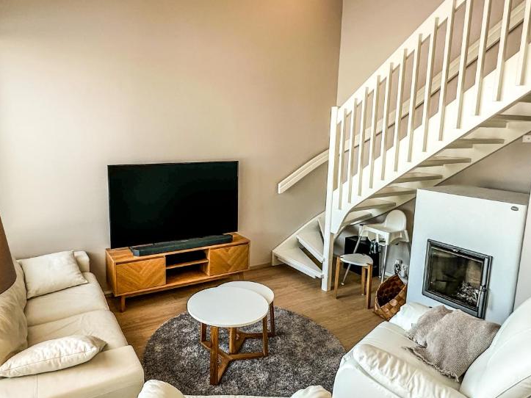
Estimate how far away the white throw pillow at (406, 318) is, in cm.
234.2
